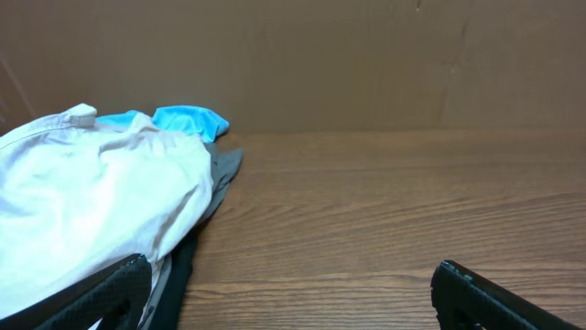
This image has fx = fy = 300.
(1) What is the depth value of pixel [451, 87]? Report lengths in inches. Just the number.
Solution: 23.8
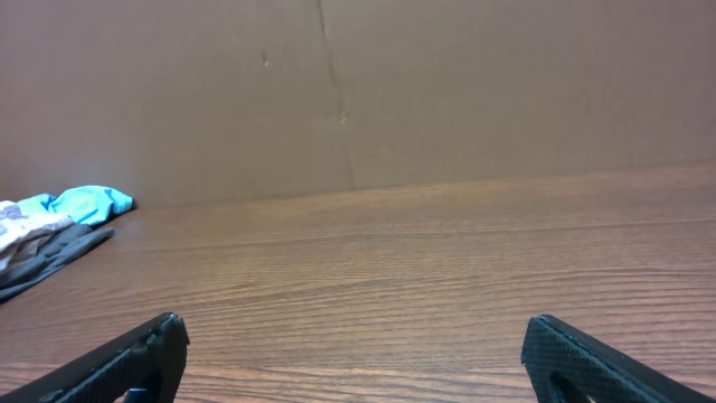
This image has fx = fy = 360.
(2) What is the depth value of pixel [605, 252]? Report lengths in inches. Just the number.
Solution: 15.5
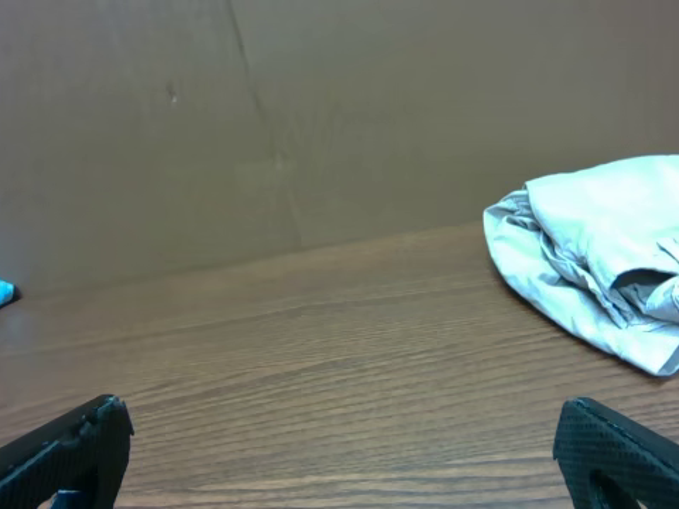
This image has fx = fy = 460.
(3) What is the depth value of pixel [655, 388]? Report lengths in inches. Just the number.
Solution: 12.3
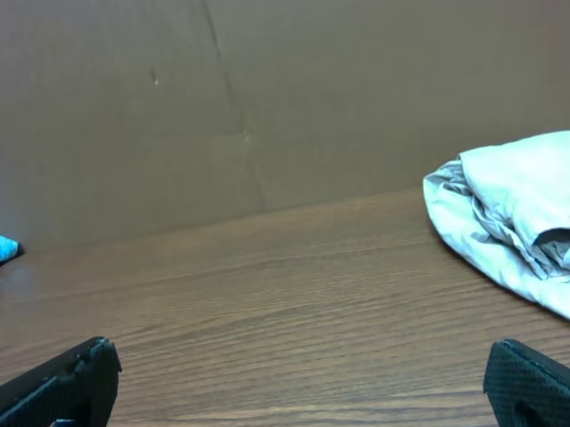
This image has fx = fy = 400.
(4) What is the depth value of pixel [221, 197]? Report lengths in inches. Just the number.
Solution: 25.6
